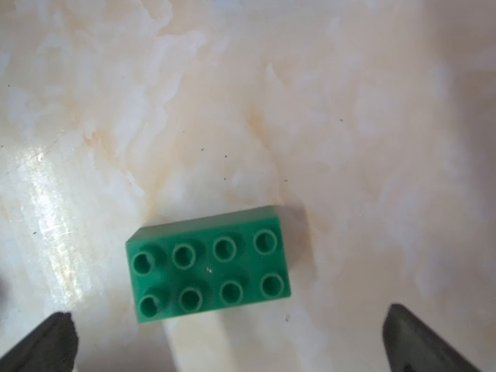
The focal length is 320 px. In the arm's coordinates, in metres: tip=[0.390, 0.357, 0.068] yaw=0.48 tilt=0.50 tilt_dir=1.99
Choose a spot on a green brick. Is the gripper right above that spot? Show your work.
Green brick: at (207, 264)
Where the gripper would land: (228, 287)
Gap right in the picture ≈ -0.008 m
Gap up in the picture ≈ 0.008 m
Picture right, in the arm's axes = (cos(yaw), sin(yaw)) = (cos(0.48), sin(0.48)) = (0.887, 0.462)
Picture up, in the arm's axes = (-sin(yaw), cos(yaw)) = (-0.462, 0.887)
Move = gap right · picture right + gap up · picture up = -0.008 · (0.887, 0.462) + 0.008 · (-0.462, 0.887) = (-0.011, 0.003) m
New position = tip + move = (0.390, 0.357) + (-0.011, 0.003) = (0.379, 0.360) m
Length of the move = √((-0.011)² + 0.003²) = 0.011 m
Lined up (within 0.02 m)? 0.011 < 0.02, so yes
